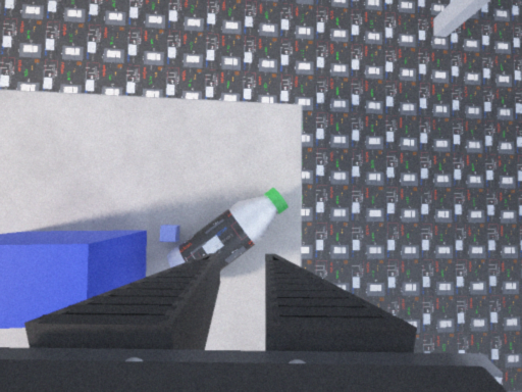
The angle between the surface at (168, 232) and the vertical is 89 degrees.
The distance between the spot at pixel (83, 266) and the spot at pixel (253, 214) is 154 mm.
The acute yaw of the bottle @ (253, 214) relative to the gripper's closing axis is 37 degrees.
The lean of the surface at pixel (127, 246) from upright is 0 degrees.
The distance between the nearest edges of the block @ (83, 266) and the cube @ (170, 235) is 20 mm.
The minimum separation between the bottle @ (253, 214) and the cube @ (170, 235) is 6 mm.
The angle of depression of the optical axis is 84 degrees.
